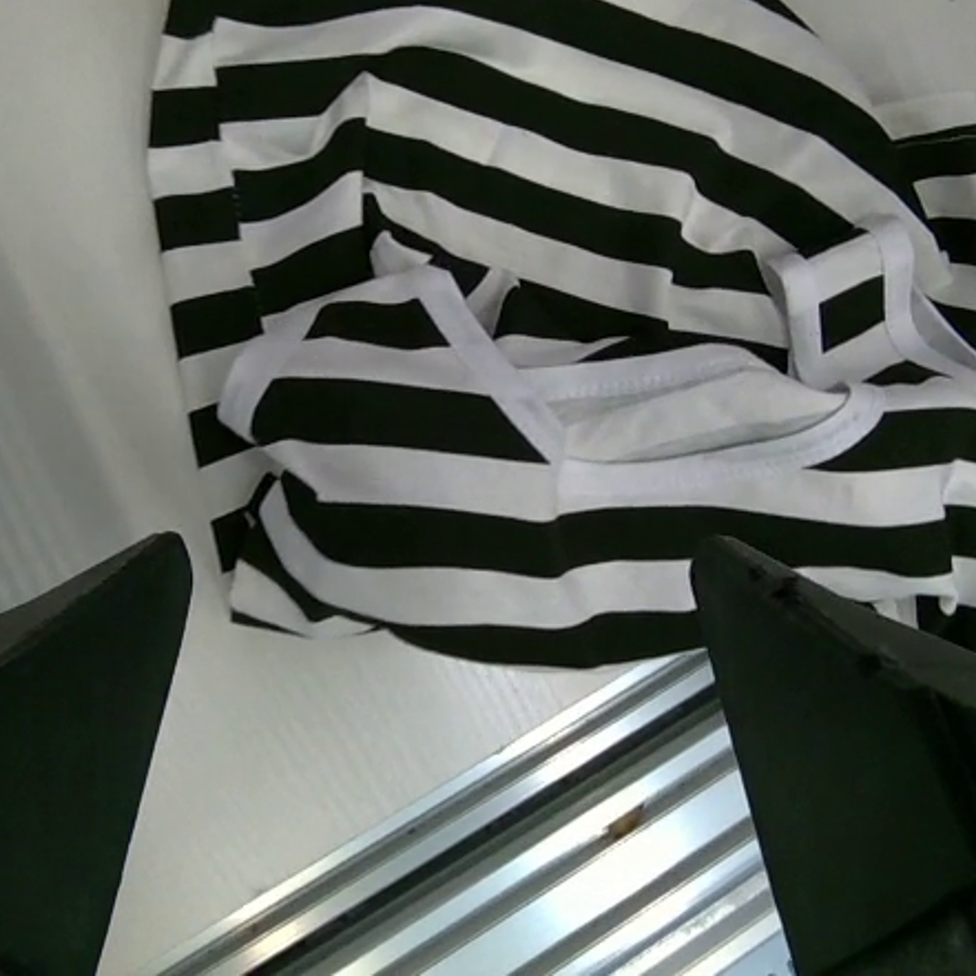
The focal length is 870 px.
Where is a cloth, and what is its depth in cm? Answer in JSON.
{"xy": [572, 107], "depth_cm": 34.6}
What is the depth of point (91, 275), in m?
0.31
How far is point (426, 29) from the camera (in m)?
0.32
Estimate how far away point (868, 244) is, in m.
0.33
